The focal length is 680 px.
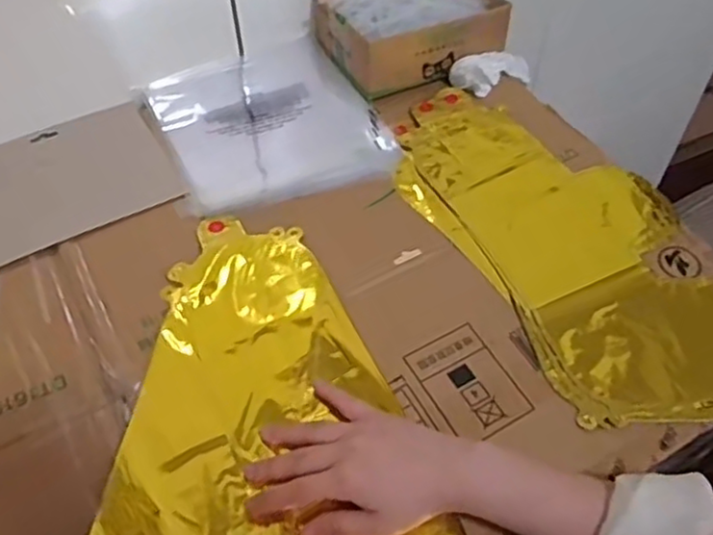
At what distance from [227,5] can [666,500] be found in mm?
633

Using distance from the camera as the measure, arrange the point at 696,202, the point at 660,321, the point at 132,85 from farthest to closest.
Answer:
the point at 696,202 > the point at 132,85 > the point at 660,321

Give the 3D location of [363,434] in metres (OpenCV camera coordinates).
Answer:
(0.005, 0.116, 0.470)

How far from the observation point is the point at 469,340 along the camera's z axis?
558 millimetres

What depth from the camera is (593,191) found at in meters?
0.664

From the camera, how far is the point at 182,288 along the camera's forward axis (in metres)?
0.589

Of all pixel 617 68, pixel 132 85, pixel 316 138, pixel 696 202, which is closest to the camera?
pixel 132 85

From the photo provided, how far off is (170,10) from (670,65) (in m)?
1.206

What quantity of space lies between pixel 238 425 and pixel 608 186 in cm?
42.3

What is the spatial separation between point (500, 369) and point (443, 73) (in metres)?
0.375

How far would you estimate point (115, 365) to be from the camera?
0.546 metres

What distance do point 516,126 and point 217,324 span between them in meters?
0.376

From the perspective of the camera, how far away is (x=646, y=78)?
1541 mm

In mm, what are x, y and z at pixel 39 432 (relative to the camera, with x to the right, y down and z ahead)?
(-236, 123, 513)

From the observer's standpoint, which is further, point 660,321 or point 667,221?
point 667,221

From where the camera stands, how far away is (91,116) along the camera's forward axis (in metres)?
0.741

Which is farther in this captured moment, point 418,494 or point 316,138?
point 316,138

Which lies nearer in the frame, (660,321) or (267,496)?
(267,496)

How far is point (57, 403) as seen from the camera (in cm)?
52.7

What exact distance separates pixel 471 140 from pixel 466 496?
392mm

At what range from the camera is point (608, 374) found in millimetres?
541

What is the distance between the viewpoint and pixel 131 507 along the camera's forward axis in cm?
46.2

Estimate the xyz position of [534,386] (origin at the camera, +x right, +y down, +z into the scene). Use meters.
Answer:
(0.142, 0.095, 0.533)
